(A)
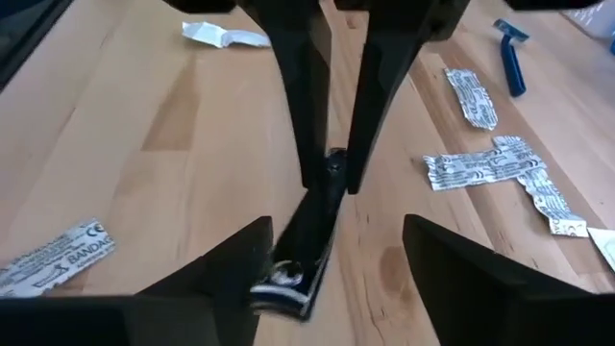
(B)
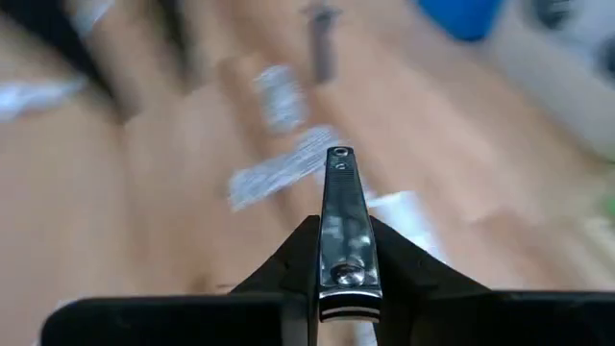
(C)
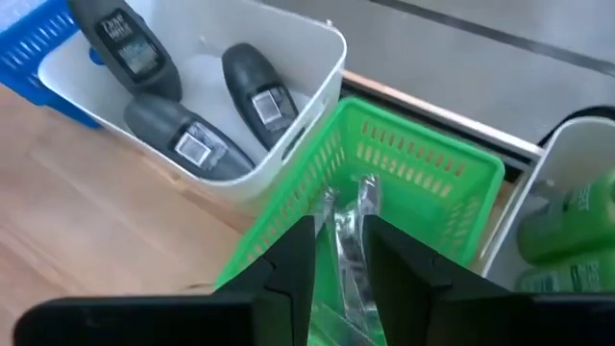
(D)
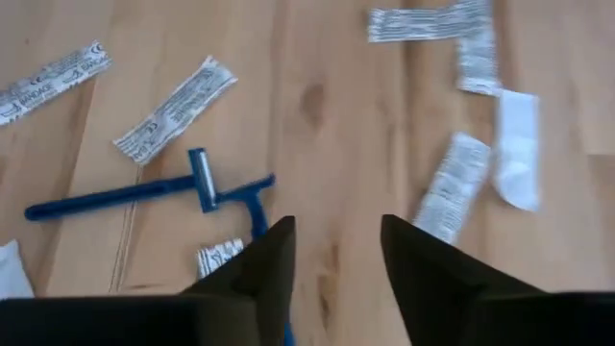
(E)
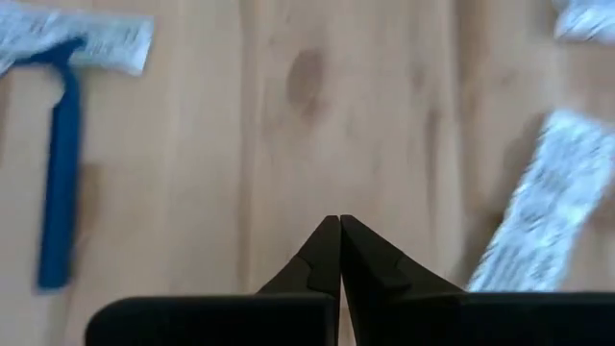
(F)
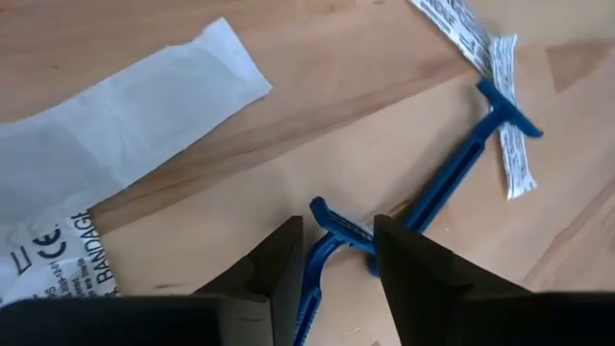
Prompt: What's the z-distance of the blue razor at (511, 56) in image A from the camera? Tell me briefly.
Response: Estimated at 315 mm.

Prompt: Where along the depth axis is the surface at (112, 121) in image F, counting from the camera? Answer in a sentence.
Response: The camera is 88 mm from the surface at (112, 121) in image F.

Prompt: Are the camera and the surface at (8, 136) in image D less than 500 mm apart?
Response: Yes.

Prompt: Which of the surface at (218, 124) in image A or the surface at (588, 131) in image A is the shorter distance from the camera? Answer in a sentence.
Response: The surface at (218, 124) in image A is closer to the camera.

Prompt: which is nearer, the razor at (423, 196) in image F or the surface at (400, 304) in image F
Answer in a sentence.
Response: It looks like the surface at (400, 304) in image F is nearer.

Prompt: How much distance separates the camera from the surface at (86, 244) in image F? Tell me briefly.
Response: 84 mm, roughly.

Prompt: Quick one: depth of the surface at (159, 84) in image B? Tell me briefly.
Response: Roughly 295 mm from the viewpoint.

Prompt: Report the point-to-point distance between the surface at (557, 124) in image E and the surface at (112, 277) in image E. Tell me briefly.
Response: About 203 mm, straight-line.

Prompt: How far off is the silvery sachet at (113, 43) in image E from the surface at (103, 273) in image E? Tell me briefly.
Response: 114 mm

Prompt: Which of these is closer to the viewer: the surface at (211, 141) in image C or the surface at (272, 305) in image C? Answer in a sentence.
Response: The surface at (272, 305) in image C is closer.

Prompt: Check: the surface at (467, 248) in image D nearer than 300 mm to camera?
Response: Yes.

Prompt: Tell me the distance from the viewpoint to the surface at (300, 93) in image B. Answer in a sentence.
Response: That's 298 mm.

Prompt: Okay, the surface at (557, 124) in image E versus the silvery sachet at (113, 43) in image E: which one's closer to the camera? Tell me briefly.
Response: The surface at (557, 124) in image E, I think.

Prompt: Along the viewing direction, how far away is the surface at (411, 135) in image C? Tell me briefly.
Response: Roughly 207 mm from the viewpoint.

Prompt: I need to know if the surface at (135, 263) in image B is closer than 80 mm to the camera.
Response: No.

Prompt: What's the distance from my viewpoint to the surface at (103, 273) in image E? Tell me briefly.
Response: Approximately 142 mm.

